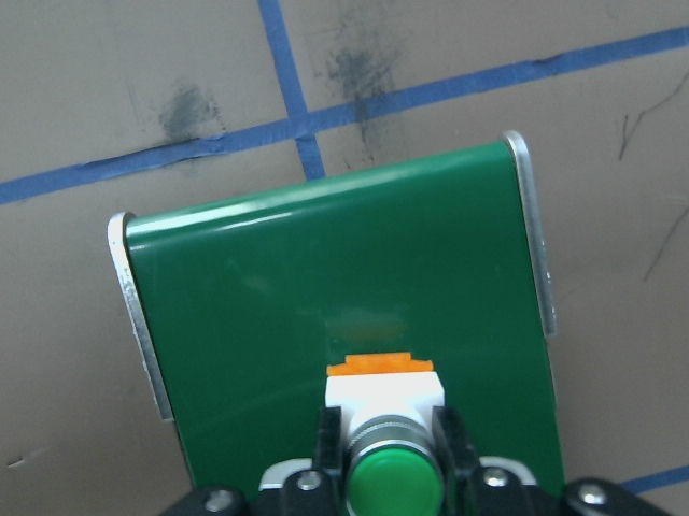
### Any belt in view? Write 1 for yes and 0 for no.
1

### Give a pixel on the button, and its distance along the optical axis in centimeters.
(393, 473), 12.9 centimetres

